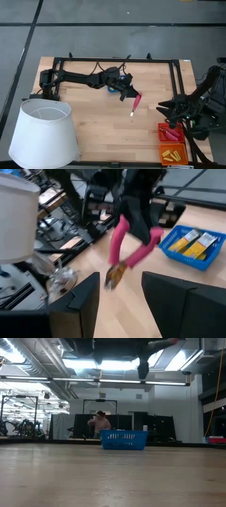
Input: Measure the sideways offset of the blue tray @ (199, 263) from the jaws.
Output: Right by 236 mm.
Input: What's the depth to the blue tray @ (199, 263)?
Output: 413 mm.
